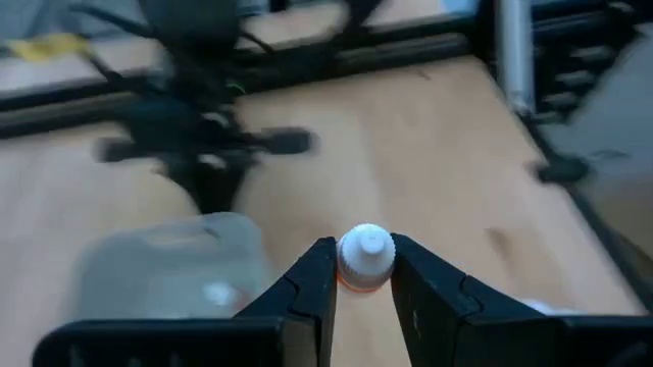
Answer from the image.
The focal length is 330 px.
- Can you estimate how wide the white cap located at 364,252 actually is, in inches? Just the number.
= 0.6
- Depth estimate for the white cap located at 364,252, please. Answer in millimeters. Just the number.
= 88
